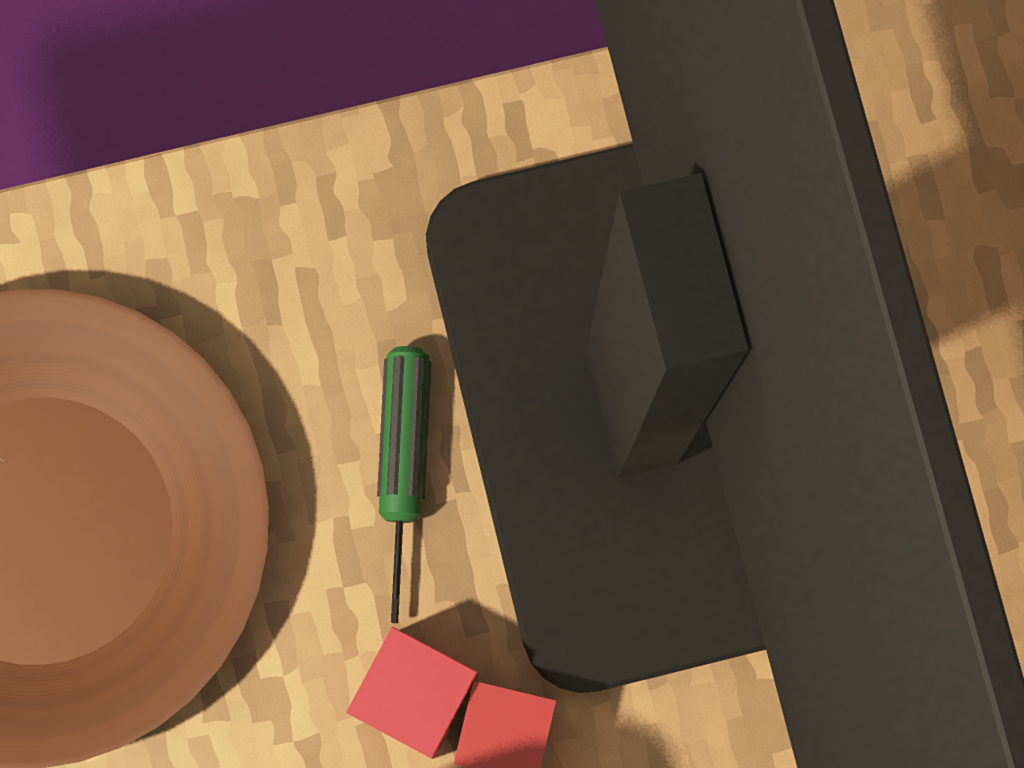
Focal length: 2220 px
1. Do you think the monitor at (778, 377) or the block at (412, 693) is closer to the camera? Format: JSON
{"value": "monitor"}
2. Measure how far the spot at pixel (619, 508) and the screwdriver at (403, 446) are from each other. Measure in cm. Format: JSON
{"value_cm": 9.3}
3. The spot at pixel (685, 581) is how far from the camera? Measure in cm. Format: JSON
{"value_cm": 90.9}
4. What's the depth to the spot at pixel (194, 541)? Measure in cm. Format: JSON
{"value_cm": 91.3}
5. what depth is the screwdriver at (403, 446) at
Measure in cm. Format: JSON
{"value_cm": 90.9}
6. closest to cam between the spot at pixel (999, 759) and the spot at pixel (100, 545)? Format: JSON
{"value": "spot at pixel (999, 759)"}
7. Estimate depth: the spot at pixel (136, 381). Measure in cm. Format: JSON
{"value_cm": 92.0}
